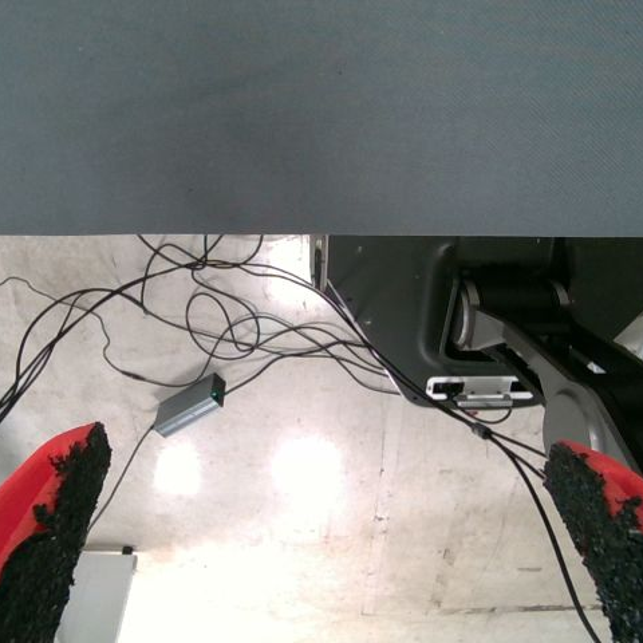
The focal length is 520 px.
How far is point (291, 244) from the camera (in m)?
1.202
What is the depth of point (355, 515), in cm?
181.0
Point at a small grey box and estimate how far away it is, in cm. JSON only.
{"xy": [189, 405], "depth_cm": 138.2}
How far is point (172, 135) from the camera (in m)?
0.197
